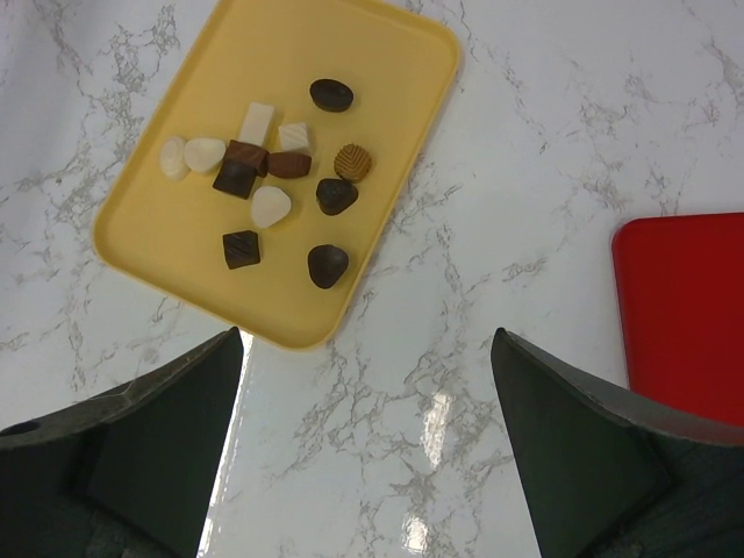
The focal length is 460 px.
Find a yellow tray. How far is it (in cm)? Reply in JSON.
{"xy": [349, 45], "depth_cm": 40.2}
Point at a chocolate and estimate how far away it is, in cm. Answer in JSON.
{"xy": [288, 163], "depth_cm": 36.6}
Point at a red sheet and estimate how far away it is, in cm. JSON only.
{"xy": [686, 303], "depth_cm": 34.9}
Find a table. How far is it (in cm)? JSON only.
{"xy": [559, 116], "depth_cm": 38.7}
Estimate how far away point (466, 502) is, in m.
0.337
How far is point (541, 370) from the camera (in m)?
0.106
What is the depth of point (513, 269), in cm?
36.5
